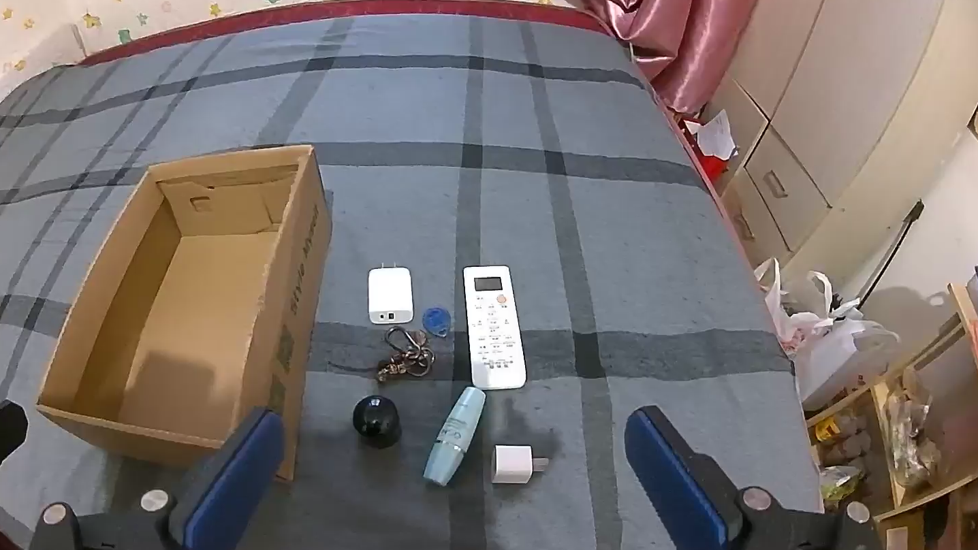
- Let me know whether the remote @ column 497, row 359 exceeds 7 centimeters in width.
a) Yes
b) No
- b
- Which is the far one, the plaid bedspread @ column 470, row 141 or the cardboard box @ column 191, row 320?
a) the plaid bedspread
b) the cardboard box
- a
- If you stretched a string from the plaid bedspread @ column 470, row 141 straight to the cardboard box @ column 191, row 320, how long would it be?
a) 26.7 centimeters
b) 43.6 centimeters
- b
